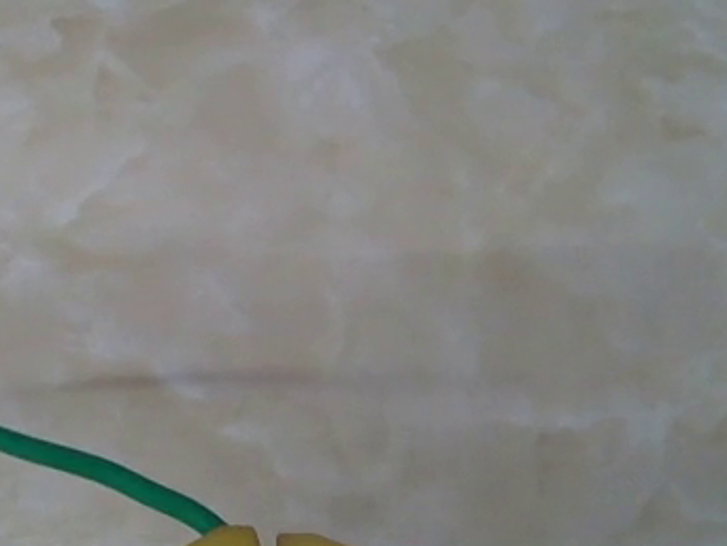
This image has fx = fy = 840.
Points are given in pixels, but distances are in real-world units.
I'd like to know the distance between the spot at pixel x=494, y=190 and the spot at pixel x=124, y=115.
10.3 centimeters
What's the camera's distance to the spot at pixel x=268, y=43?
23.5 centimeters
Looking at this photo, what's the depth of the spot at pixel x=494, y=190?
23.2 centimeters
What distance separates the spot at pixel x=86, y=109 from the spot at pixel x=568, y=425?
15.3 centimeters
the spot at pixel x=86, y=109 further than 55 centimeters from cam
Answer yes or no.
no
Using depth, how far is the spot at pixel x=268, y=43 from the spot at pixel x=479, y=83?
6.0 centimeters
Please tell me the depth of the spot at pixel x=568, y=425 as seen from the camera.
21.9 centimeters
